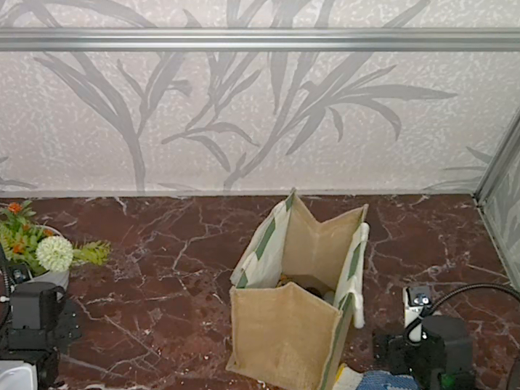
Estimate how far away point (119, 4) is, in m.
0.929
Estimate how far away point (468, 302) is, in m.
1.051
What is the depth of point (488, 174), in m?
1.216
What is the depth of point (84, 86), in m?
1.056
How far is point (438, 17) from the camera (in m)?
0.957
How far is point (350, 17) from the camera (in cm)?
95.7
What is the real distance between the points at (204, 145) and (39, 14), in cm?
41.5
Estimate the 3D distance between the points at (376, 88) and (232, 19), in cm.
32.6
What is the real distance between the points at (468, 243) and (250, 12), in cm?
66.3
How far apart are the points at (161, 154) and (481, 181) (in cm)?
74.1
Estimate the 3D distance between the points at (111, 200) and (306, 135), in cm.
46.1
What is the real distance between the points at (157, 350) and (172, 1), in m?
0.621
